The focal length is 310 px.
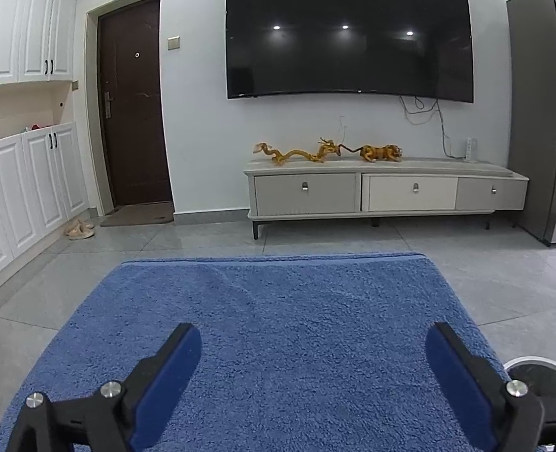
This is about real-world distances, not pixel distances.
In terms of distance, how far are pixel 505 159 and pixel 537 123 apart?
0.446 m

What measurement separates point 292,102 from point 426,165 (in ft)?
2.928

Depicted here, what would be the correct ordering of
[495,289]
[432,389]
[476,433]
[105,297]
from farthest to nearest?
1. [495,289]
2. [105,297]
3. [432,389]
4. [476,433]

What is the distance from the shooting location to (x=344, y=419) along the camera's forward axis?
0.777 ft

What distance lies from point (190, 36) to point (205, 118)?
1.896 feet

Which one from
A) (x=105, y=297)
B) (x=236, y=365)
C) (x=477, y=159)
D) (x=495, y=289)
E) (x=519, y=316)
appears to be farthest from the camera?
(x=477, y=159)

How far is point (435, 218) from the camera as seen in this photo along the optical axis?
190.0cm

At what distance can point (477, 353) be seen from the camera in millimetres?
275

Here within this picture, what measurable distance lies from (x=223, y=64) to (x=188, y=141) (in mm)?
550

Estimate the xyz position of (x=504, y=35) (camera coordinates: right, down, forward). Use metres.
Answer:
(1.564, -1.426, 1.404)

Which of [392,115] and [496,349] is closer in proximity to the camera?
[496,349]

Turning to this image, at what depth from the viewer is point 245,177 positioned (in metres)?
1.944

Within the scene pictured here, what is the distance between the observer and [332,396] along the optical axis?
0.265m

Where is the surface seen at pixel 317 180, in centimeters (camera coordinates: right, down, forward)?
(21.5, -24.8, 163.9)

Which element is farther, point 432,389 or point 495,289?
point 495,289

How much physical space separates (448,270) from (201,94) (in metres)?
1.742

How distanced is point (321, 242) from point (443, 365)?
162.2 cm

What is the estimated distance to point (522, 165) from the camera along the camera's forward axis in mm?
1582

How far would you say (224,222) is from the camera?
2.077 meters

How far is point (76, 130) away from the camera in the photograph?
7.383 ft

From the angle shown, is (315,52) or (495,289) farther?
(315,52)

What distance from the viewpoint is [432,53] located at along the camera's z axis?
4.900 feet

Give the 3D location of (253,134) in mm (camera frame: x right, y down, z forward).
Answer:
(-160, -567, 1831)
